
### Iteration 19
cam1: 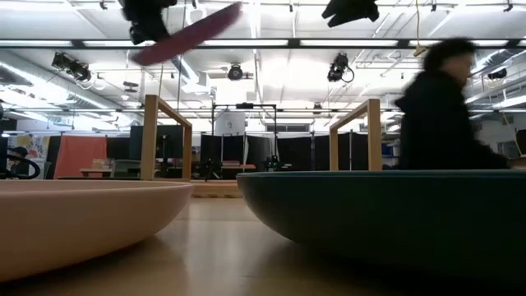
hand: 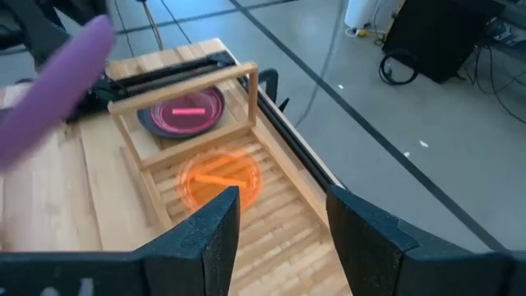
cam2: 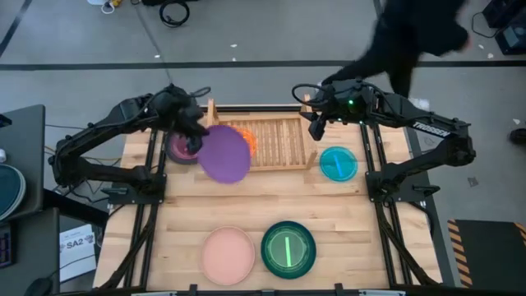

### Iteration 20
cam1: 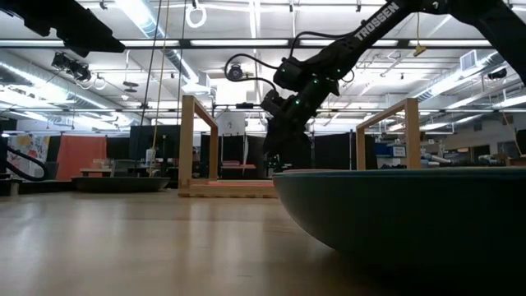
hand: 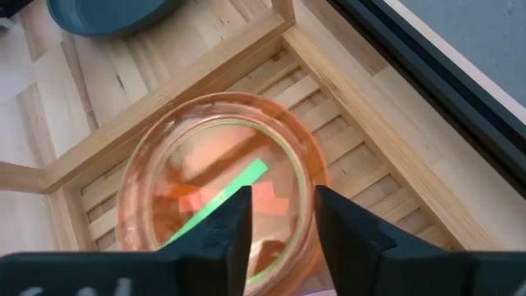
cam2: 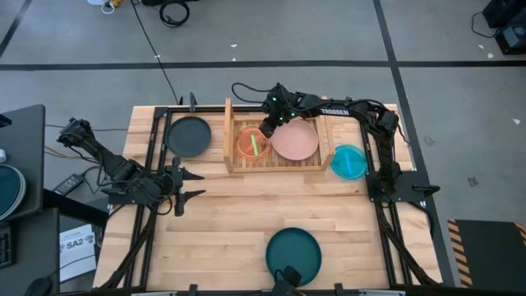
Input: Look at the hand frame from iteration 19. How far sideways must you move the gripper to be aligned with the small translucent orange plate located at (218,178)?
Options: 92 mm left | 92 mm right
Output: 92 mm left
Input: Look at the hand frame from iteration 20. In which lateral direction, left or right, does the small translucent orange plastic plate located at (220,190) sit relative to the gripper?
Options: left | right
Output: left
